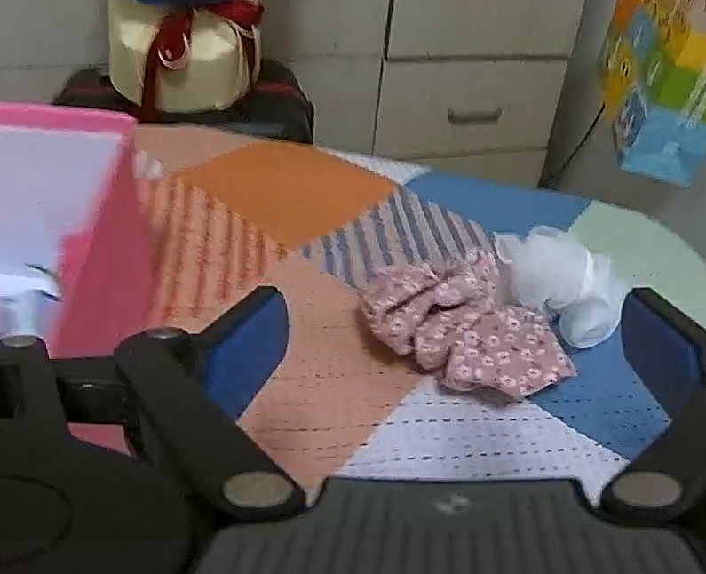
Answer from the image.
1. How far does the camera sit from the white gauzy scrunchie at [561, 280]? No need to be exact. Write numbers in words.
Thirteen inches.
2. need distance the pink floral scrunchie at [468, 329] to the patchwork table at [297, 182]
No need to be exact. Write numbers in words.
Eight inches.
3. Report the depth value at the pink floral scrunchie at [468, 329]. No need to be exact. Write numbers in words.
Twelve inches.
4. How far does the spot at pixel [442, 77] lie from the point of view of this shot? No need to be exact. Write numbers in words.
Forty-one inches.
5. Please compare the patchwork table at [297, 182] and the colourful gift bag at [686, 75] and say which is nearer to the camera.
The patchwork table.
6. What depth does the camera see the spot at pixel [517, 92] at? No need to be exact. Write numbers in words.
Forty-three inches.
